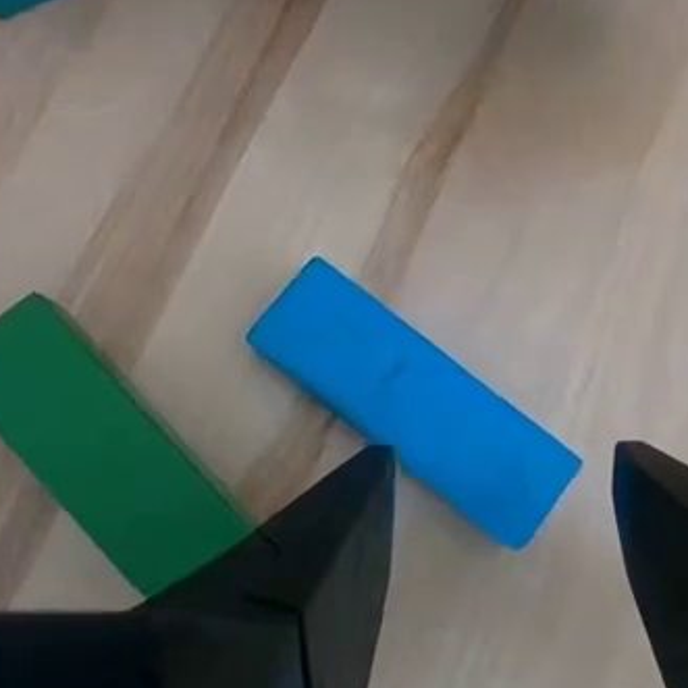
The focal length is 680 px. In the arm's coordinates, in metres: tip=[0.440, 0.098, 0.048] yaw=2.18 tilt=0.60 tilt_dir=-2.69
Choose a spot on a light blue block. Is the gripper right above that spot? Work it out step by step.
Light blue block: pixel (416, 404)
Where the gripper would land: (469, 481)
Error right in the image ≈ -0.011 m
Error up in the image ≈ 0.015 m
Image right, in the arm's axes = (cos(yaw), sin(yaw)) = (cos(2.18), sin(2.18)) = (-0.572, 0.820)
Image up, in the arm's axes = (-sin(yaw), cos(yaw)) = (-0.820, -0.572)
Move = error right × image right + error up × image up = -0.011 × (-0.572, 0.820) + 0.015 × (-0.820, -0.572) = (-0.006, -0.018) m
Target = tip + move = (0.440, 0.098) + (-0.006, -0.018) = (0.434, 0.080) m
Length of the move = √((-0.006)² + (-0.018)²) = 0.019 m
Lined up (within 0.02 m)? 0.019 < 0.02, so yes
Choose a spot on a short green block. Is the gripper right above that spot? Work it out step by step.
Short green block: pixel (92, 447)
Where the gripper would land: (469, 481)
Error right in the image ≈ -0.076 m
Error up in the image ≈ 0.006 m
Image right, in the arm's axes = (cos(yaw), sin(yaw)) = (cos(2.18), sin(2.18)) = (-0.572, 0.820)
Image up, in the arm's axes = (-sin(yaw), cos(yaw)) = (-0.820, -0.572)
Move = error right × image right + error up × image up = -0.076 × (-0.572, 0.820) + 0.006 × (-0.820, -0.572) = (0.039, -0.066) m
Target = tip + move = (0.440, 0.098) + (0.039, -0.066) = (0.479, 0.032) m
Length of the move = √(0.039² + (-0.066)²) = 0.077 m
Lined up (within 0.02 m)? 0.077 ≥ 0.02, so no
